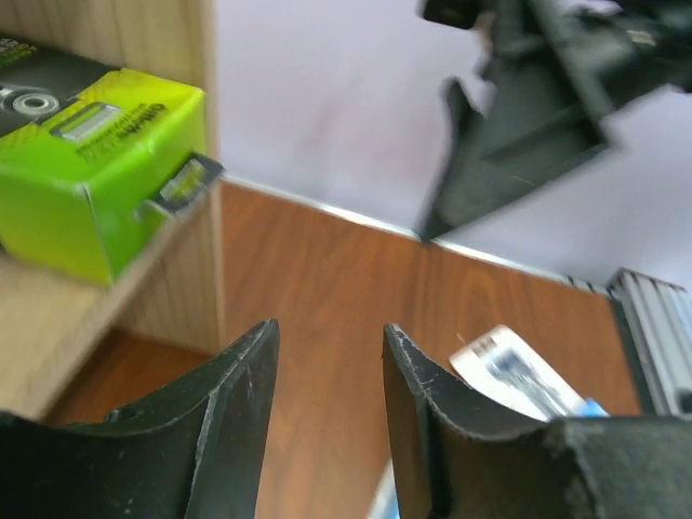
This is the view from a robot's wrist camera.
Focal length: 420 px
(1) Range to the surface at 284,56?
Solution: 52.6 cm
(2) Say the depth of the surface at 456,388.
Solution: 8.9 cm
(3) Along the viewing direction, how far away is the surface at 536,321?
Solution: 52.7 cm
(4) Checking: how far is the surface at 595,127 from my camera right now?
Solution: 18.6 cm
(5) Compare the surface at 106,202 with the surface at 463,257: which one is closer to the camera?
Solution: The surface at 106,202
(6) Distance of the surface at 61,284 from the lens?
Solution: 18.6 cm
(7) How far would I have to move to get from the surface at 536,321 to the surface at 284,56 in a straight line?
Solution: 45.9 cm
